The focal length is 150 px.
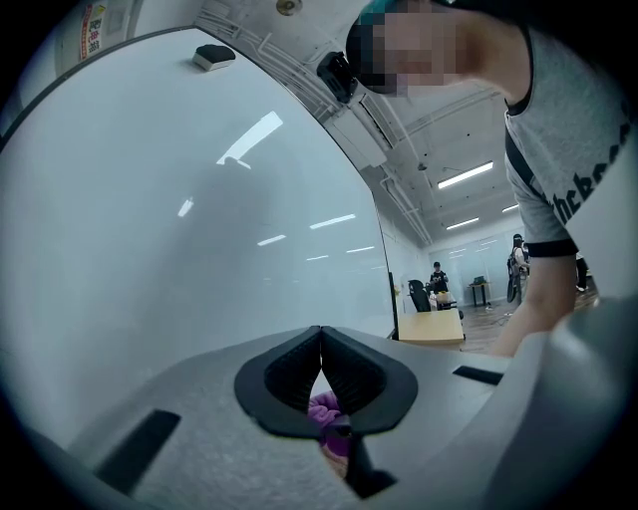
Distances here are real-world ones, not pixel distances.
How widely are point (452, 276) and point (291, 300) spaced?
5856 millimetres

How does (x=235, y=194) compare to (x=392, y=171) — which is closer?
(x=235, y=194)

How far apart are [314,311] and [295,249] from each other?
124mm

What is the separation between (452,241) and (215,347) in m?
6.17

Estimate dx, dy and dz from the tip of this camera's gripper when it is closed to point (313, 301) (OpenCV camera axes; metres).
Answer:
(-0.012, 0.041, 0.172)

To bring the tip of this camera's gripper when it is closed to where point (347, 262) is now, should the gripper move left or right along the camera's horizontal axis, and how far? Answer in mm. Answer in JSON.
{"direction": "right", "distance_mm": 84}

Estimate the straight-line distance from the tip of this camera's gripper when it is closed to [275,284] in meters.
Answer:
0.13

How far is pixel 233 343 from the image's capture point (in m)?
0.15

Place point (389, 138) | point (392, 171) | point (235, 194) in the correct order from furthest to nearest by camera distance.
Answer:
point (392, 171), point (389, 138), point (235, 194)

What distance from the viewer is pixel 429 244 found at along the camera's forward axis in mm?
4615

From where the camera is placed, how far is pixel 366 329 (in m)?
0.44

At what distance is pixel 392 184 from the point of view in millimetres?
2419

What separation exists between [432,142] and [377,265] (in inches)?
130.88

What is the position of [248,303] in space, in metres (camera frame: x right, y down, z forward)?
(-0.087, 0.067, 0.182)

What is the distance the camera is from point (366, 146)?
1725 millimetres

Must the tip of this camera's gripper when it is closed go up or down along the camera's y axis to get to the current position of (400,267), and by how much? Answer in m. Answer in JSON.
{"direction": "down", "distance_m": 0.275}

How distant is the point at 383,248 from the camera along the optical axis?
823mm

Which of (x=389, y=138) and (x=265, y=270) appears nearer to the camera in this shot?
(x=265, y=270)

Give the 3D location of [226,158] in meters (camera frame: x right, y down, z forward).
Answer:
(-0.134, -0.142, 0.187)

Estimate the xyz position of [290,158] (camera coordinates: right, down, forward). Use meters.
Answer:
(-0.058, -0.218, 0.315)

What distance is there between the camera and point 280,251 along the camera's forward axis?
24.4 cm

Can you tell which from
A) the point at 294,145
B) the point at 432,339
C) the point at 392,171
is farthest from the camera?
the point at 392,171

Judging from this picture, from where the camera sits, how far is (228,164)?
189 millimetres

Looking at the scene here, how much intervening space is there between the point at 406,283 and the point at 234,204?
3.63 m

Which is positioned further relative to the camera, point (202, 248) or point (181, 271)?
point (202, 248)

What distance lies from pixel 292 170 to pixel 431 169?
4.13 meters

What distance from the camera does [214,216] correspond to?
6.55 inches
